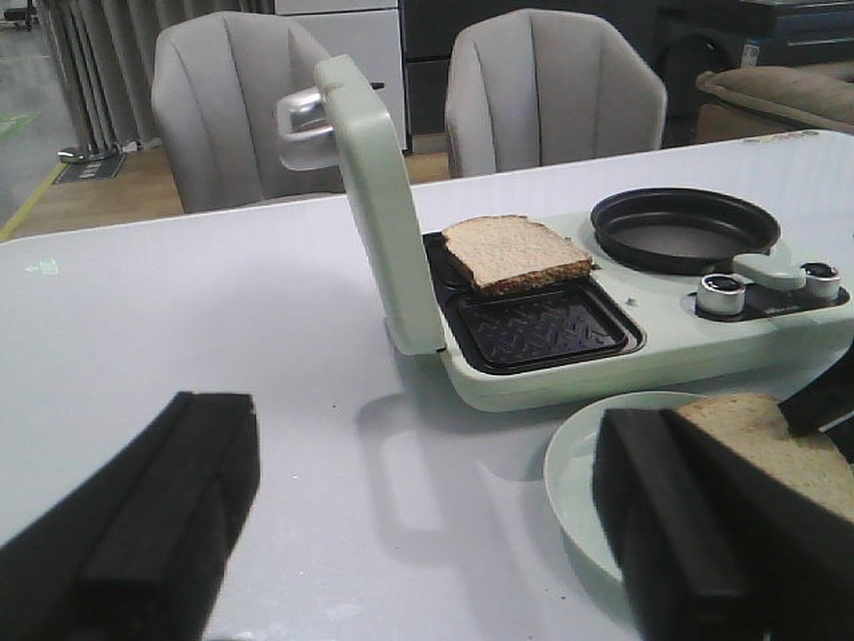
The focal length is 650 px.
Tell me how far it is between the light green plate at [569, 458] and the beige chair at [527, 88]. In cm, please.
113.4

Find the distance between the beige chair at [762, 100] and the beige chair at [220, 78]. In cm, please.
136.8

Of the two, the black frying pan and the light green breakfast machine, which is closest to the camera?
light green breakfast machine

